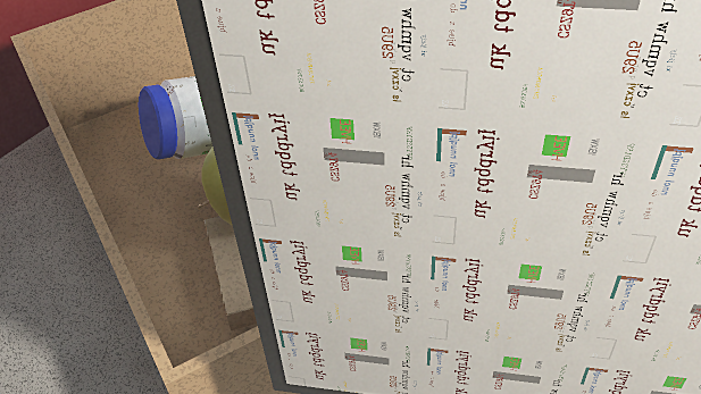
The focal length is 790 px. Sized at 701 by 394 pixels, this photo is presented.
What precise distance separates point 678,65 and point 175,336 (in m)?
0.480

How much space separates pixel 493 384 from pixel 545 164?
0.165 metres

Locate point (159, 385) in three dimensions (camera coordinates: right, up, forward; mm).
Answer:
(-145, -143, 604)

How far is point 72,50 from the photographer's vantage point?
736mm

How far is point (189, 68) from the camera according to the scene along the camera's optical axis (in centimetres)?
82.0

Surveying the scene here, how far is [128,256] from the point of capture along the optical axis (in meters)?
0.683

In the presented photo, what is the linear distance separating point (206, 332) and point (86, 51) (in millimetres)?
305

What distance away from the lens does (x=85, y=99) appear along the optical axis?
0.780 m

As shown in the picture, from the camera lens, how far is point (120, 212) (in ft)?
2.348

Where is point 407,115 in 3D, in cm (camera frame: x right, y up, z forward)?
(2.0, 2.9, 27.4)

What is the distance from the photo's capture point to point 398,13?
24.2 centimetres

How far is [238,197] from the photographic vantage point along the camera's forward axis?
0.325m

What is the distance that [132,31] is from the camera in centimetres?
75.6

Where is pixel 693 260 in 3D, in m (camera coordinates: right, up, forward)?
(0.133, -0.025, 0.308)

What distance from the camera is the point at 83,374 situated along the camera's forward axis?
0.614 meters
